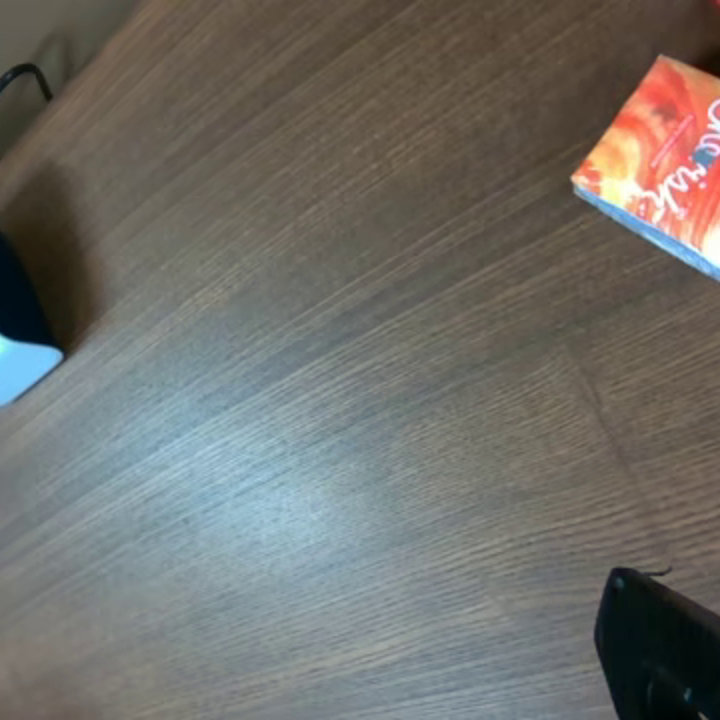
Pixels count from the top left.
In this picture, how far from the camera is the orange box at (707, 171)? Tell me briefly.
Answer:
215mm, roughly.
how to center the jaws on the orange box? left or right, up or down, how much
Tell me briefly.
Answer:
I'd say 140mm to the right and 39mm up.
